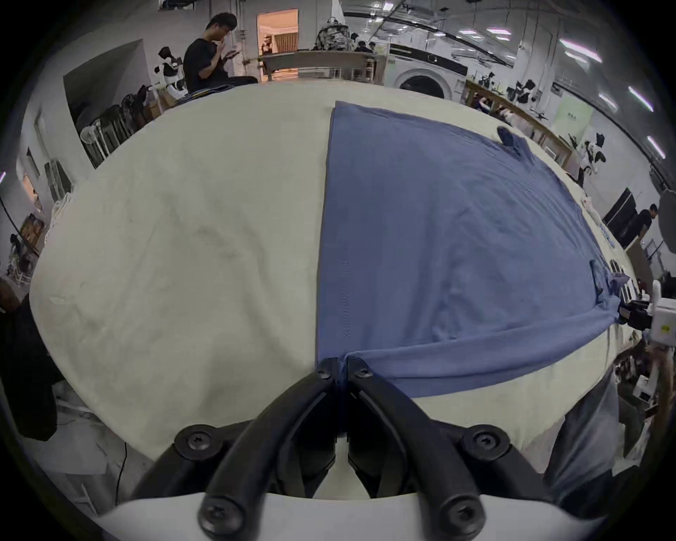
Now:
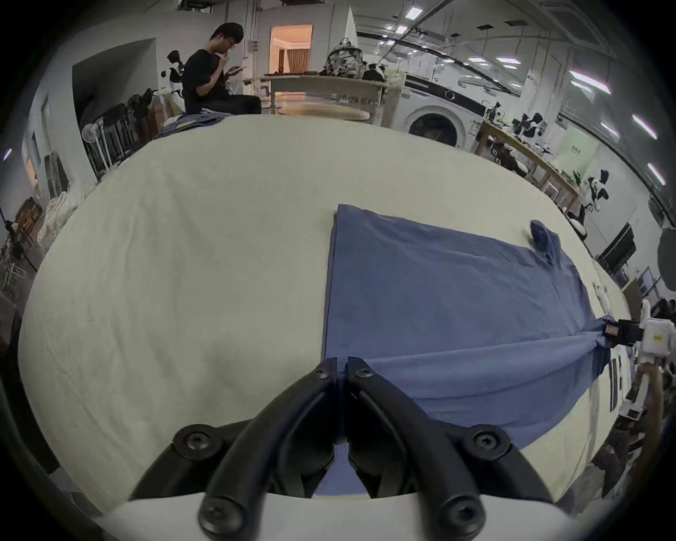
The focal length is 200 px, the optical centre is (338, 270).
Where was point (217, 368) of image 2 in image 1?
[257, 153]
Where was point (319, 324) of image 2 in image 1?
[327, 135]
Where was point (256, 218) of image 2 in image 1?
[281, 112]
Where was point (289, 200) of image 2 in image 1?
[302, 106]
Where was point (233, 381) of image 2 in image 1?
[269, 155]
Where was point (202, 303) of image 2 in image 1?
[248, 137]
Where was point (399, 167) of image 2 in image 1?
[381, 98]
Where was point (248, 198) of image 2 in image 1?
[273, 108]
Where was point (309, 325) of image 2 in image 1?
[321, 136]
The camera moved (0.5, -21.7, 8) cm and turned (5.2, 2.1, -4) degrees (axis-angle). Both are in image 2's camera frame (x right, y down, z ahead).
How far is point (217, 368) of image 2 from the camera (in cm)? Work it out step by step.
Same point in image 1: (257, 153)
Lens distortion: too large to triangulate
Depth ≈ 13.8 cm
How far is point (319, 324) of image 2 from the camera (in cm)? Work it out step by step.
Same point in image 1: (327, 135)
Lens distortion: too large to triangulate
Depth ≈ 17.6 cm
